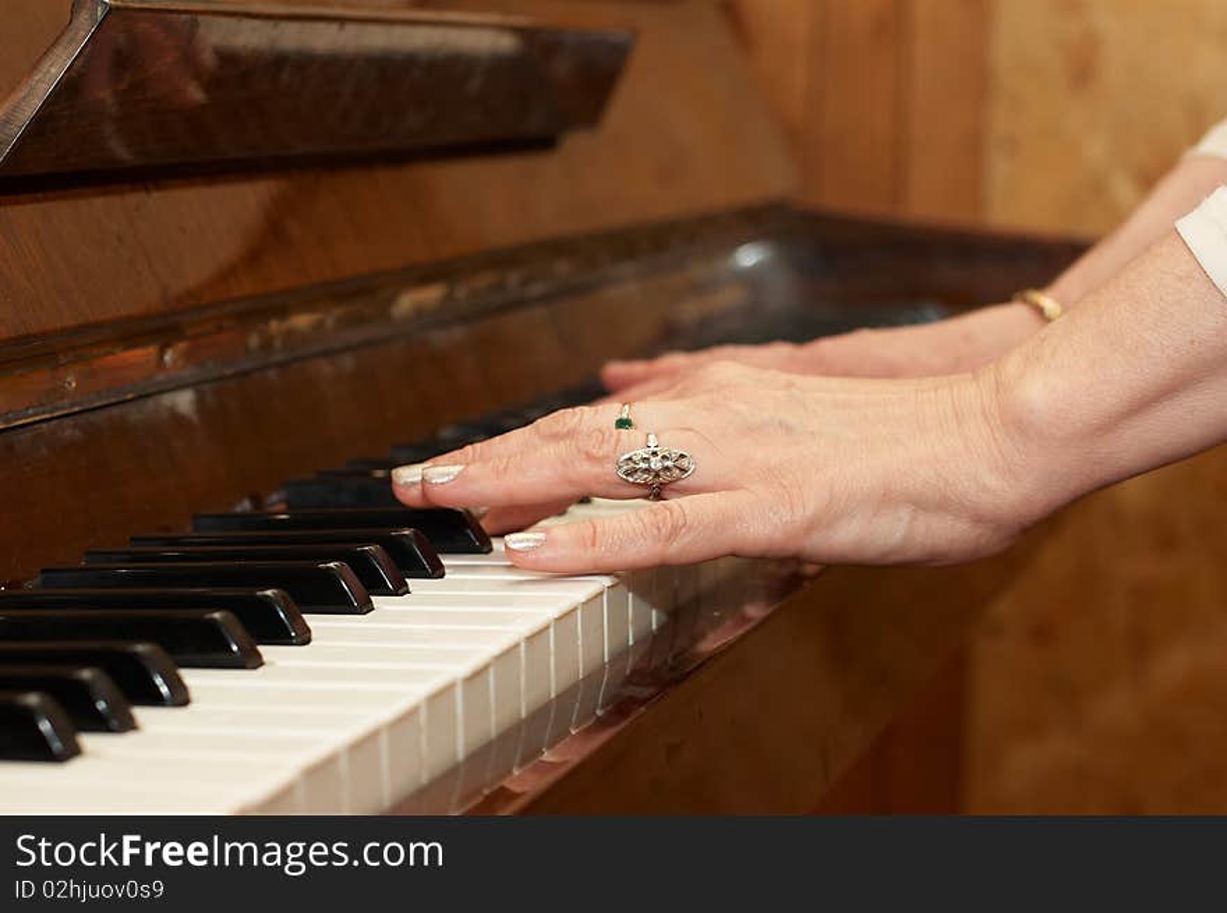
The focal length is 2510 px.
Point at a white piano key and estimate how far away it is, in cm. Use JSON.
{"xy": [533, 632], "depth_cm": 57.9}
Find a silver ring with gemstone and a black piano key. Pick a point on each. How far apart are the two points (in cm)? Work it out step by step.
Silver ring with gemstone: pixel (654, 467), depth ≈ 65.0 cm
Black piano key: pixel (278, 576), depth ≈ 59.5 cm
Gap in the image plane ≈ 9.4 cm
Depth gap = 65.0 - 59.5 = 5.5 cm
Straight-line distance = sqrt(gap in the image plane^2 + depth gap^2) = sqrt(9.4^2 + 5.5^2) = 10.9 cm
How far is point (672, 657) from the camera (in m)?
0.627
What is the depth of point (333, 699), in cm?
53.1
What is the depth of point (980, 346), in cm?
86.1
